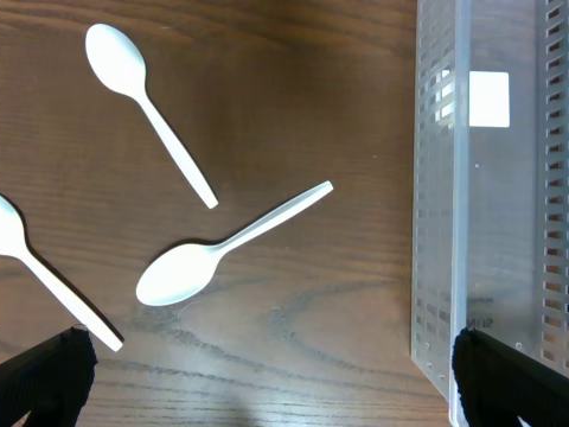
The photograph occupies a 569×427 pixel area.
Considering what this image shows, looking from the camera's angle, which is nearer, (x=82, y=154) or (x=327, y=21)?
(x=82, y=154)

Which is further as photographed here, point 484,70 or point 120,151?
point 484,70

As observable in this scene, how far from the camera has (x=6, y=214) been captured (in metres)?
0.281

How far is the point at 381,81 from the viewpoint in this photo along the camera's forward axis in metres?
0.312

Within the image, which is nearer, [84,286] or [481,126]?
[84,286]

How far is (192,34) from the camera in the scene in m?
0.298

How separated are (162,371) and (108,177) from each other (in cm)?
15.5

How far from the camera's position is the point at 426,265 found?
0.284m

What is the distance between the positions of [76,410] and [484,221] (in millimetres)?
315

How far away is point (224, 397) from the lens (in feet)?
0.972

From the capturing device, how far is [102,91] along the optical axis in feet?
0.953

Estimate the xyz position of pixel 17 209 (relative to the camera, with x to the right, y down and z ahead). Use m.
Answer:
(-0.203, -0.003, 0.283)

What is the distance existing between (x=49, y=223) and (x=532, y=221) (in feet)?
1.263

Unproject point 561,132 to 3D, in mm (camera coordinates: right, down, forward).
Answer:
(216, -63, 306)

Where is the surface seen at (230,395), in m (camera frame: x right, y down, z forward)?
(-0.042, 0.142, 0.297)

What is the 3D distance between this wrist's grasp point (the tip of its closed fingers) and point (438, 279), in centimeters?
19.5

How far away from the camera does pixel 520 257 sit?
0.321 m

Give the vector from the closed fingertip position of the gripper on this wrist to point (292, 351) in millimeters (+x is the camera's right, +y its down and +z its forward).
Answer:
(10, 74, 207)

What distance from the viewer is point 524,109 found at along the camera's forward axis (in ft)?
1.057

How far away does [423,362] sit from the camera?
288 mm

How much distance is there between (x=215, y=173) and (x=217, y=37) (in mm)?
108

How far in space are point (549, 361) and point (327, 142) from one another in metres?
0.247

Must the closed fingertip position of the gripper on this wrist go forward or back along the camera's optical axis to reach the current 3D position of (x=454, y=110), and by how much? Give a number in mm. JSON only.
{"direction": "forward", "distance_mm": 137}

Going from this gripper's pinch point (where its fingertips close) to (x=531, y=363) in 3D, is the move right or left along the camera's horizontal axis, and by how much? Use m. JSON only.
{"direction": "right", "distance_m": 0.052}

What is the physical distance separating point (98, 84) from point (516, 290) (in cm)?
37.1
